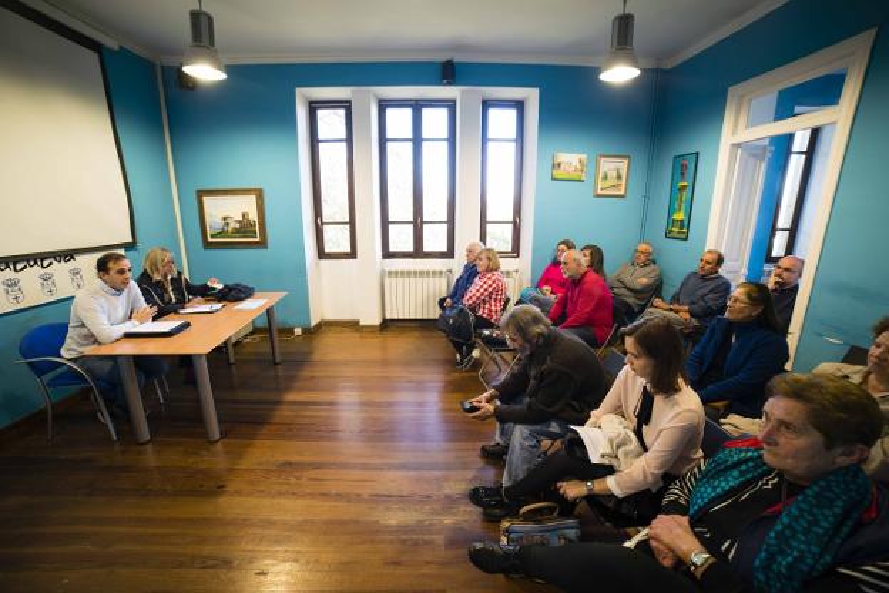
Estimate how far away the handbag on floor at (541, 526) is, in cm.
170.0
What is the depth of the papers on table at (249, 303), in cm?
357.3
